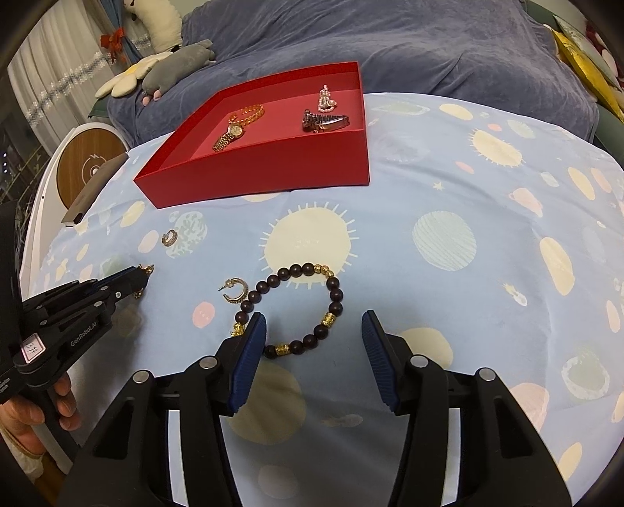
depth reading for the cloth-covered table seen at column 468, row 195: 6.2 inches.
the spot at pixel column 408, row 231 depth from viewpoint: 6.1 inches.
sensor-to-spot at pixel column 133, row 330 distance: 6.1 inches.
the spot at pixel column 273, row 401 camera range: 4.4 inches.
